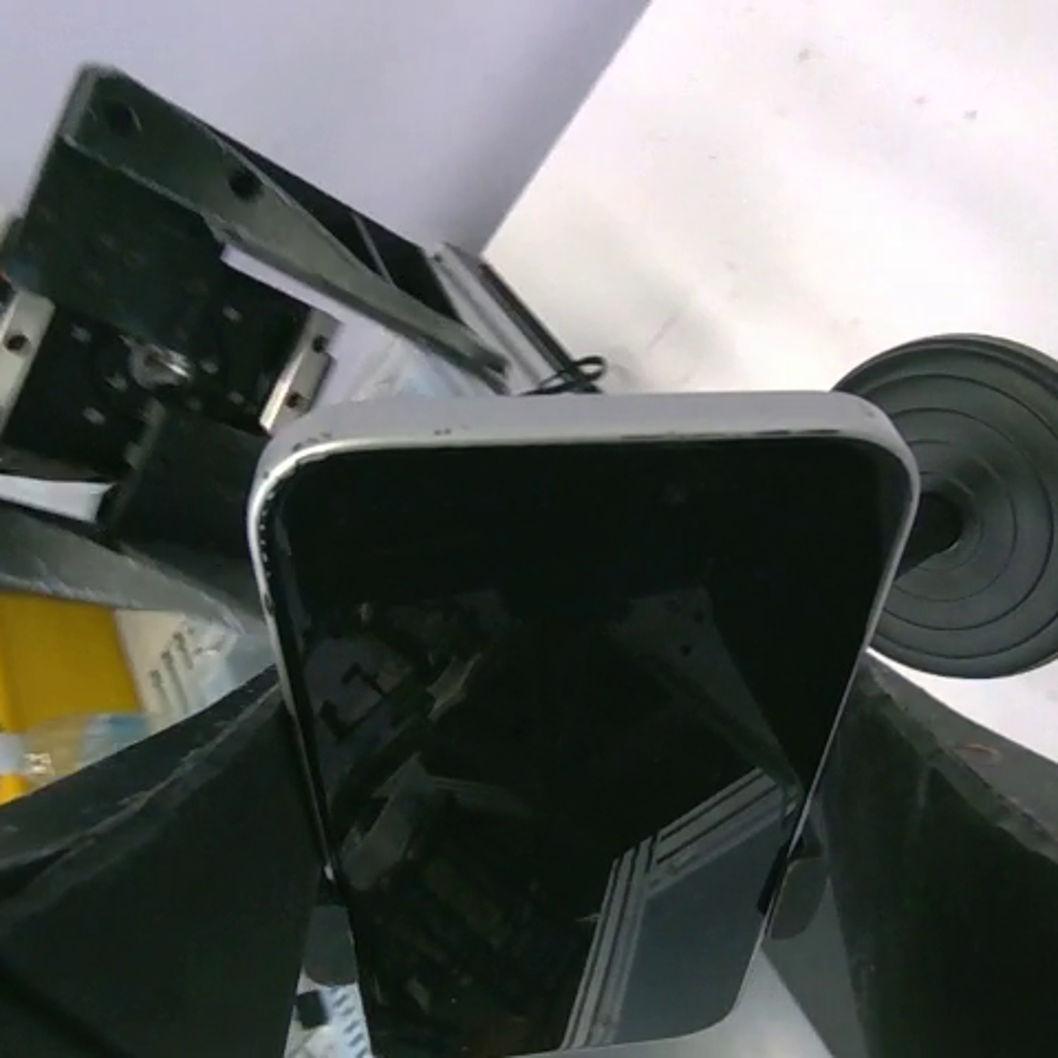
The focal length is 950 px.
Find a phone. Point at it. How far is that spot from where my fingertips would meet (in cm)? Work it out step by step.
Where the fingertips would meet: at (585, 651), depth ≈ 14.9 cm
Phone: at (576, 574), depth ≈ 10.5 cm
Ahead = object depth − fingertip depth = 10.5 − 14.9 = -4.4 cm
Right of the fingertips ≈ -0.1 cm
Down from the fingertips ≈ -1.4 cm
Total distance = √(ahead² + right² + down²) = √((-4.4)² + (-0.1)² + (-1.4)²) = 4.6 cm
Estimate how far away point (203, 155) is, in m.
0.242
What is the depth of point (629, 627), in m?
0.111
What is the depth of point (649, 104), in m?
0.692
